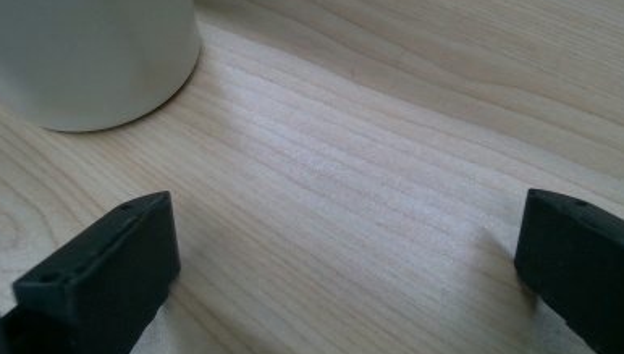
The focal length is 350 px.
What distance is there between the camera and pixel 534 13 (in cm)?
14.2

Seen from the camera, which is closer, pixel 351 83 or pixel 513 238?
pixel 513 238

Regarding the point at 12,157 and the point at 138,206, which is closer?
the point at 138,206

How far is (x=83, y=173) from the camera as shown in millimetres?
110

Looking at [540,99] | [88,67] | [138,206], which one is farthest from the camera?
[540,99]

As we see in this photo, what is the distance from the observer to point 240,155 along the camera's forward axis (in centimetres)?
11.3

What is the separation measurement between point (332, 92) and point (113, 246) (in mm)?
87

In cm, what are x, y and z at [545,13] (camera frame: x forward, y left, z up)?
(14.2, -9.6, 6.7)

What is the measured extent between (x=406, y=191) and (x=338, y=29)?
0.072 meters

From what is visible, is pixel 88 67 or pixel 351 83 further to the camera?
pixel 351 83

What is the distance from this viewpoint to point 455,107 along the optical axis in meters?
0.121

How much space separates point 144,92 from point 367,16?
0.090m

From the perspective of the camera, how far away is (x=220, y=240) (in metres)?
0.101

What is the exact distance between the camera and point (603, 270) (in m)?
0.062

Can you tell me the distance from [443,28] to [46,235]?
0.155m

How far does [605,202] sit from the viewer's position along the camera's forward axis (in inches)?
4.14

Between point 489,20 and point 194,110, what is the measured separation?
0.121m

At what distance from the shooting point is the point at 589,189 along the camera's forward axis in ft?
0.352

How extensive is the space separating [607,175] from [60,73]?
0.162 m

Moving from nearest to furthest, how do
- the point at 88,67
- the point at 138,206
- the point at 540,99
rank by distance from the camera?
the point at 138,206 → the point at 88,67 → the point at 540,99

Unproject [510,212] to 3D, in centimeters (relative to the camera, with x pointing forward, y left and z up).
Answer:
(10.4, -5.9, -1.1)

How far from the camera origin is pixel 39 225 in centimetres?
10.3

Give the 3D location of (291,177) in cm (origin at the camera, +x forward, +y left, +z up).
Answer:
(11.0, 0.6, 0.0)
